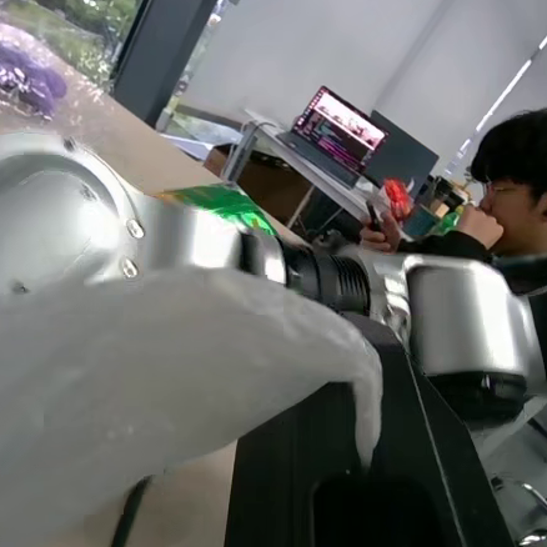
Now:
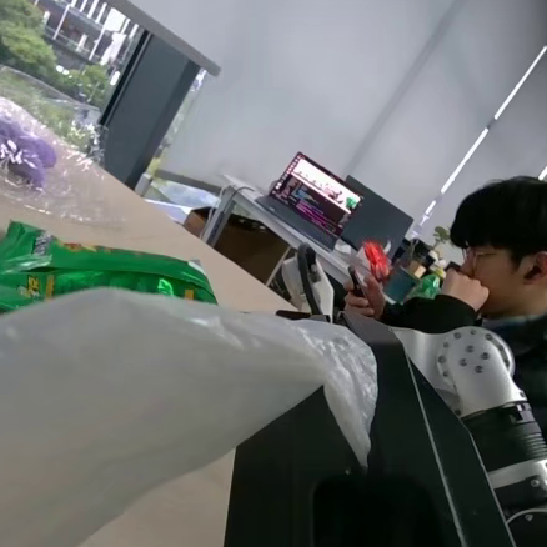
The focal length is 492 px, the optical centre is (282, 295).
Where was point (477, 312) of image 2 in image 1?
[489, 250]
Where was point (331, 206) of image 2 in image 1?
[354, 143]
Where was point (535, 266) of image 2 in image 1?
out of view
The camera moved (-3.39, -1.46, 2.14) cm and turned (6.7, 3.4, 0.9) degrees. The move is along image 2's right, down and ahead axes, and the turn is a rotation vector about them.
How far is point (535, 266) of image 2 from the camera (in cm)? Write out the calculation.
Same point in image 1: out of view, so can't triangulate
Depth by eye ≈ 89.2 cm
